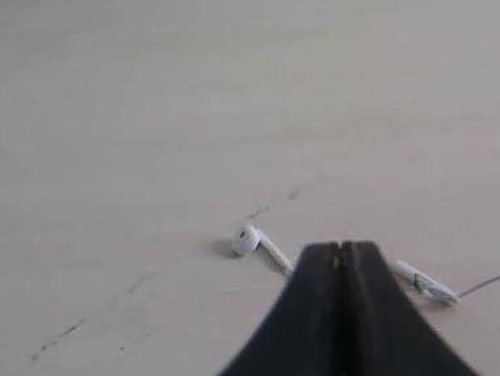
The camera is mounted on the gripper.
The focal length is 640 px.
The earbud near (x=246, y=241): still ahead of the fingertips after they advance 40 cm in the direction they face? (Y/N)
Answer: N
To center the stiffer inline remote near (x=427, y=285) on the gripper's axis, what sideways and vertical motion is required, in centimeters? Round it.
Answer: Move the gripper 5 cm to the right and 12 cm down.
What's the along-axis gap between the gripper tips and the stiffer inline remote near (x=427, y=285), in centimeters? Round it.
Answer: It's 18 cm.
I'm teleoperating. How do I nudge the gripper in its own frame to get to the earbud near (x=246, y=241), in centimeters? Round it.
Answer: In gripper coordinates, the offset from the fingertips to the earbud near (x=246, y=241) is 5 cm to the left, 12 cm down and 21 cm forward.
